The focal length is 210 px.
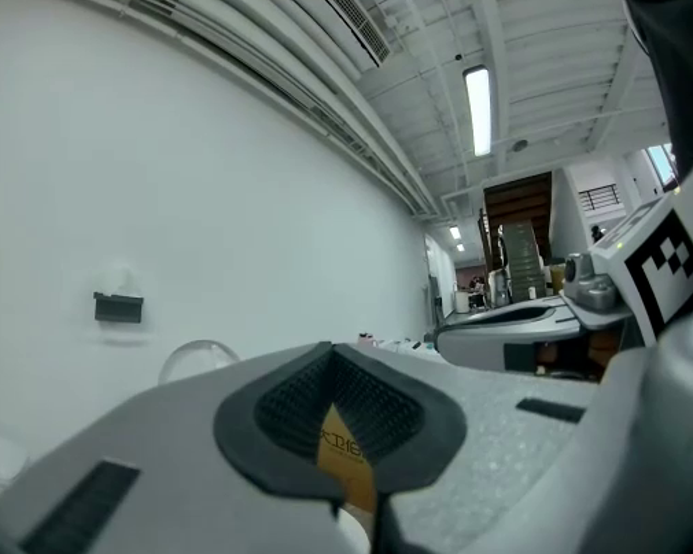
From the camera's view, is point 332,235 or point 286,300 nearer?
point 286,300

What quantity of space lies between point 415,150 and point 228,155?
2192 millimetres

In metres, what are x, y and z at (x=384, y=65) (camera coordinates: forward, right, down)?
(1.154, 0.353, -1.693)

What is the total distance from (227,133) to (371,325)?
71.11 inches

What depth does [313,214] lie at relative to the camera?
140.2cm

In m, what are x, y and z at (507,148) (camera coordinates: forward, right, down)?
(1.864, 1.973, -1.457)

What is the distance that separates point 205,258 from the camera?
77.9 cm

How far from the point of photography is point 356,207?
191.3 centimetres

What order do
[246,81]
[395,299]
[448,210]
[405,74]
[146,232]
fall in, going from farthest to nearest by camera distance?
[448,210]
[395,299]
[405,74]
[246,81]
[146,232]

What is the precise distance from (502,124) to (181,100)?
8.912 feet

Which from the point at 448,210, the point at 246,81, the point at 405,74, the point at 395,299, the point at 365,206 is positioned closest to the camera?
the point at 246,81

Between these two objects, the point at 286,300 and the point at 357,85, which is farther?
the point at 357,85

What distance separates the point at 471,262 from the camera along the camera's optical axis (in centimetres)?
446.8

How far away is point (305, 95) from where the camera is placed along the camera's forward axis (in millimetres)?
1171

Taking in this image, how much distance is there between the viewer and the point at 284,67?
0.883 meters

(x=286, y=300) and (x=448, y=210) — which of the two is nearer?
(x=286, y=300)

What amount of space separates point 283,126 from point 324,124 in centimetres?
47.8

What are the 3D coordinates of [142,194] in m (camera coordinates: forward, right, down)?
(0.548, -0.800, -0.299)

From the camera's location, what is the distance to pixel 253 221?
996 mm

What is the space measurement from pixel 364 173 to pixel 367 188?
7.62 inches

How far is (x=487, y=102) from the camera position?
1129 millimetres

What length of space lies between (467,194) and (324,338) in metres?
3.196

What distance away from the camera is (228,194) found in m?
0.878
